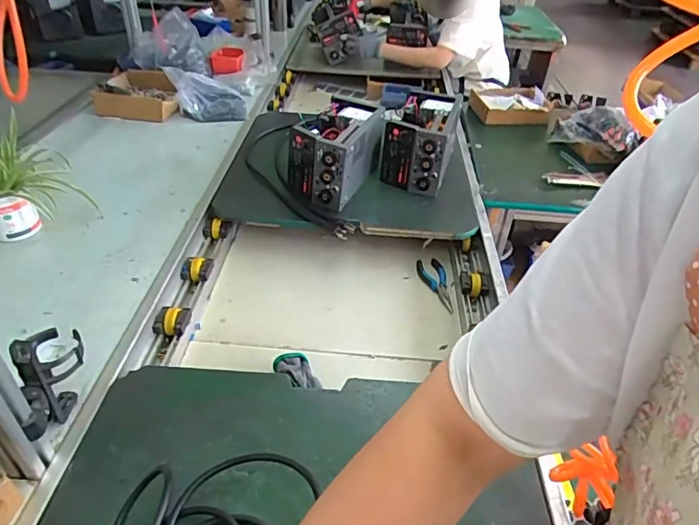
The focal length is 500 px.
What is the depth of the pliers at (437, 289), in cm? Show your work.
Edges: (415, 267), (453, 311)
Real size parallel to the image plane ≈ 12.1 cm
Size in pixels = √((453 − 415)² + (311 − 267)²) = 58 px
Distance from the camera = focal length × real size / size in pixels = 500 × 12.1 / 58 = 104.3 cm
